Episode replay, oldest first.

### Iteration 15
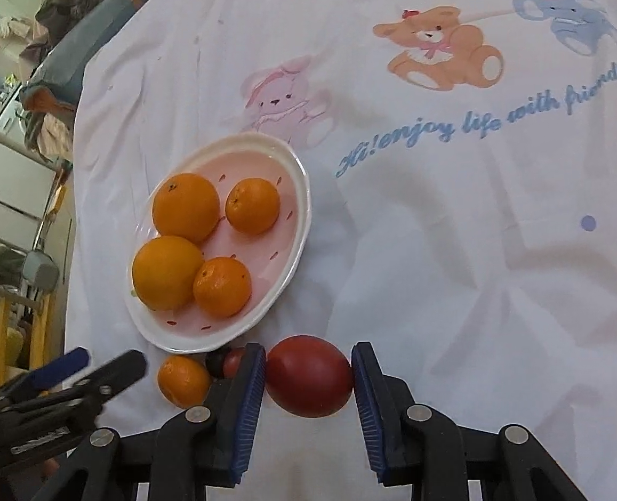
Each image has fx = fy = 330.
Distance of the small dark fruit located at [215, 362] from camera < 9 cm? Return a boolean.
False

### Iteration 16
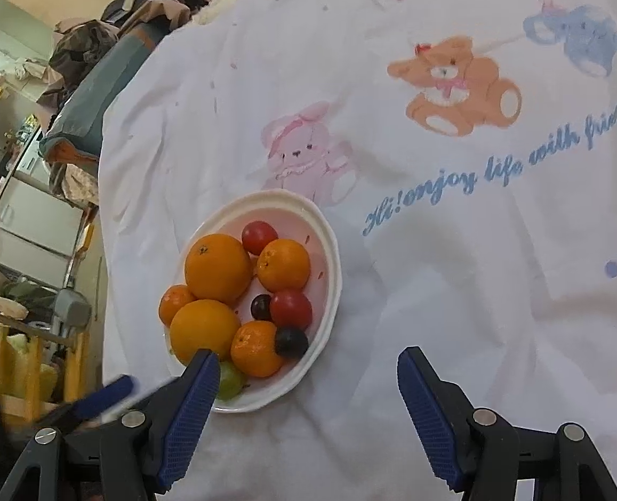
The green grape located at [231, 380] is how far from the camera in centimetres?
About 22.8 cm
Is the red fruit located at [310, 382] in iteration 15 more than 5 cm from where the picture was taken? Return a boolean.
True
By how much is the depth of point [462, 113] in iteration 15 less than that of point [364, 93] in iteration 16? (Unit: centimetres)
8.7 cm
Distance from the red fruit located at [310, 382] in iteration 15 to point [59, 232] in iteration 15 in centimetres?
About 228.9 cm
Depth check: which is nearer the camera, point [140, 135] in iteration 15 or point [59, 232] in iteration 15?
Point [140, 135] in iteration 15
